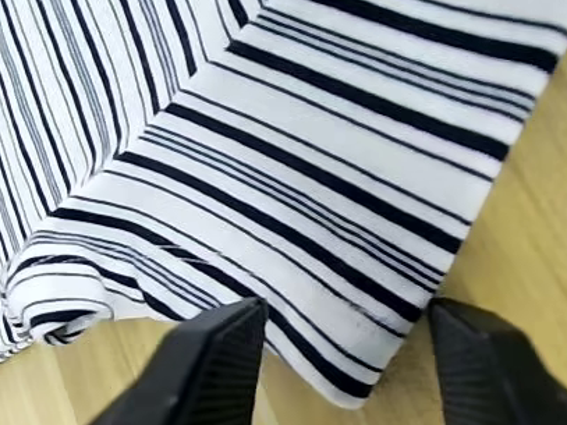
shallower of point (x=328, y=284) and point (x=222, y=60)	point (x=328, y=284)
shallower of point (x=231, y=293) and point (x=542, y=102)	point (x=542, y=102)
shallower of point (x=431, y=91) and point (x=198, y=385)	point (x=198, y=385)
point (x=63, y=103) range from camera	7 inches
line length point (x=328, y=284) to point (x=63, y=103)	5 inches
